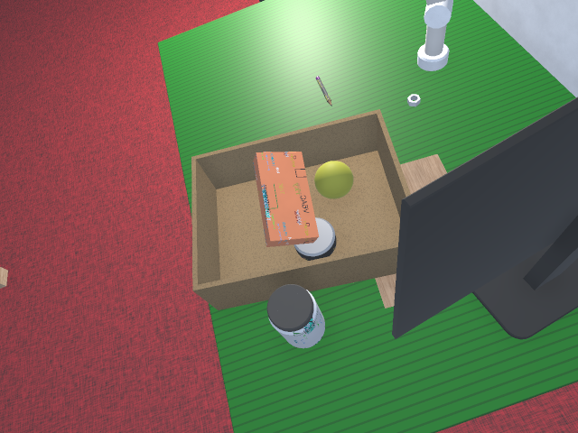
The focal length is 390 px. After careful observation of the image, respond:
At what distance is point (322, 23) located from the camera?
3.742 feet

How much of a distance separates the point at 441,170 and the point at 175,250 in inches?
47.80

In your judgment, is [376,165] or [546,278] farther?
[376,165]

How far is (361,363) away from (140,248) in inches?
52.26

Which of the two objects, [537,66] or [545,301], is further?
[537,66]

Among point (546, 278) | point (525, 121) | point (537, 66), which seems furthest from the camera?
point (537, 66)

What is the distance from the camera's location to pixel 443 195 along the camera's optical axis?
9.48 inches

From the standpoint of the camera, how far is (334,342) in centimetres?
69.5

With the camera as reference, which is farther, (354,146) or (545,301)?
(354,146)

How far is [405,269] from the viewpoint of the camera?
12.47 inches

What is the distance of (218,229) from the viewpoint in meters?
0.861

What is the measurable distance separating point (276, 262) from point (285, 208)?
128 mm

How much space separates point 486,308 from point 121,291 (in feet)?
4.722

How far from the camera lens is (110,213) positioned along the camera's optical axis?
73.70 inches

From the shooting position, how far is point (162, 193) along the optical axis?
1865mm

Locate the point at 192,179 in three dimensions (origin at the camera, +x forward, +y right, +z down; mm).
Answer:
(792, -195, -74)

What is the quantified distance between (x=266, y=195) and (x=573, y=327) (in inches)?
21.85

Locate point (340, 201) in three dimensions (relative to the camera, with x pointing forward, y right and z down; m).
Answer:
(0.830, 0.111, -0.032)

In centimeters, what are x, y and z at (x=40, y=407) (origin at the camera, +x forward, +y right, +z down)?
(147.2, -93.9, 72.1)

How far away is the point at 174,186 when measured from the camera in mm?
1871

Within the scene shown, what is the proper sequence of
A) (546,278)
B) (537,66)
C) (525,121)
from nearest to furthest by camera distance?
(546,278)
(525,121)
(537,66)

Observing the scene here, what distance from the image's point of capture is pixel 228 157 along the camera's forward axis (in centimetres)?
82.8

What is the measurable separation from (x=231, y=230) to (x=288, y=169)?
0.197 meters
